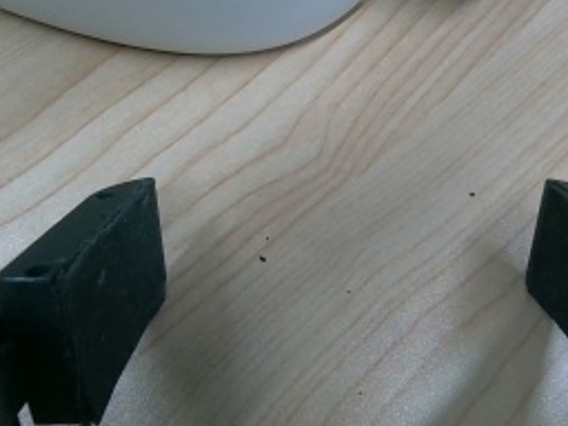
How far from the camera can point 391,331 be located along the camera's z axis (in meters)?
0.096

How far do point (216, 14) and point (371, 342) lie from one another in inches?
3.22

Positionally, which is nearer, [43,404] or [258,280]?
[43,404]

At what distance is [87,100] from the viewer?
0.411 feet

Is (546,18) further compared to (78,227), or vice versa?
(546,18)

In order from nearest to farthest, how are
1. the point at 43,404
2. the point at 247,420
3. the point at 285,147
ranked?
1. the point at 43,404
2. the point at 247,420
3. the point at 285,147

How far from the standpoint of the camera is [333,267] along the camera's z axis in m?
0.103

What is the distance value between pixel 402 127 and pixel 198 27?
55mm

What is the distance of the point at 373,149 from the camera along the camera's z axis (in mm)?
115

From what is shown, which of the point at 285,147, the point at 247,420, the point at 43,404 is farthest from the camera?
the point at 285,147

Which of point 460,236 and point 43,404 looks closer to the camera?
point 43,404

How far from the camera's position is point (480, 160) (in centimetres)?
11.2

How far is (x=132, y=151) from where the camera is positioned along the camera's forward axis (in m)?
0.118

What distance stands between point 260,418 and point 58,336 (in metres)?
0.043

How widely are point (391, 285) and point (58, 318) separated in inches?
2.51

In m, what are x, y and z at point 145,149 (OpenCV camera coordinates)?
(-0.033, -0.015, 0.118)

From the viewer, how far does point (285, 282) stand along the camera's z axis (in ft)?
0.334

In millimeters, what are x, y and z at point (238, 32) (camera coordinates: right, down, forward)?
(-11, -44, 119)

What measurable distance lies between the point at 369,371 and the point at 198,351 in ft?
0.112

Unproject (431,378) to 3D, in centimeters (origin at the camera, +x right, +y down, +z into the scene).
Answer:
(2.9, 3.2, 9.2)

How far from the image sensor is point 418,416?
0.089 m

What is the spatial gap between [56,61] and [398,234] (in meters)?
0.100

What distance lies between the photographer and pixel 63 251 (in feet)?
0.218
